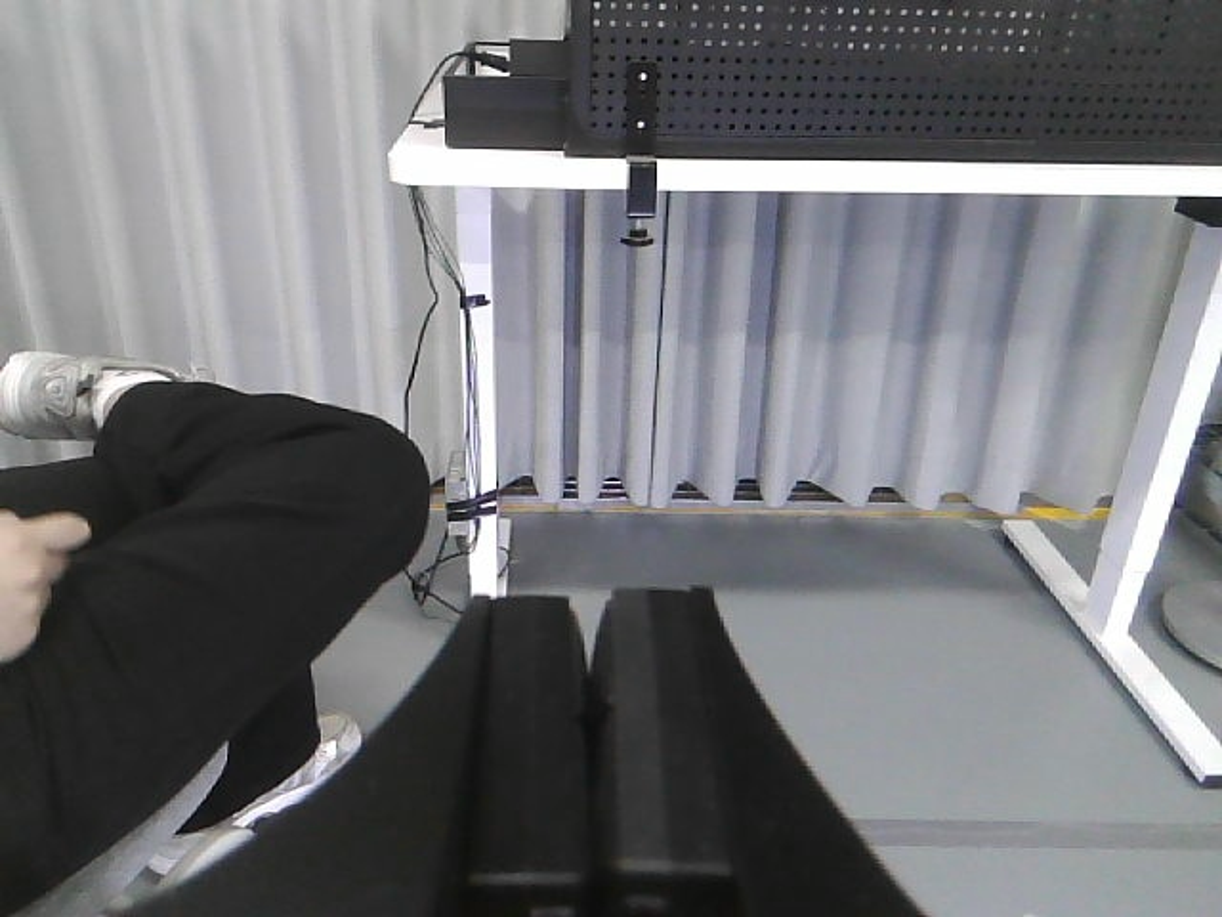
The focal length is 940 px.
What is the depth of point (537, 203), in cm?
169.4
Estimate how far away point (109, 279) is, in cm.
171.3
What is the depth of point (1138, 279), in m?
1.795
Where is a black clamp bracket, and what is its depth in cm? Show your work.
Position in the image: (642, 71)
Edges: (638, 247), (642, 62)
Size in pixels = √((642 − 638)² + (247 − 62)²) = 185 px
True size ≈ 18.2 cm
Depth = focal length × true size / size in pixels = 940 × 18.2 / 185 = 92.5 cm
